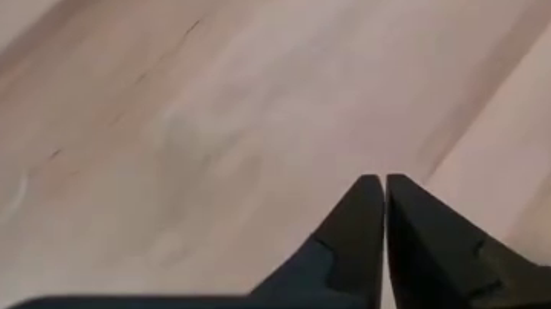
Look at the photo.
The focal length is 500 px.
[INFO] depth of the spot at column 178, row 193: 173 millimeters
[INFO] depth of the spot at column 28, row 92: 160 millimeters
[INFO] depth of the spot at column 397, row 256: 87 millimeters
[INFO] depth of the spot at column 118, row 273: 170 millimeters
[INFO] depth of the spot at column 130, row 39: 166 millimeters
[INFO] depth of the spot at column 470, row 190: 201 millimeters
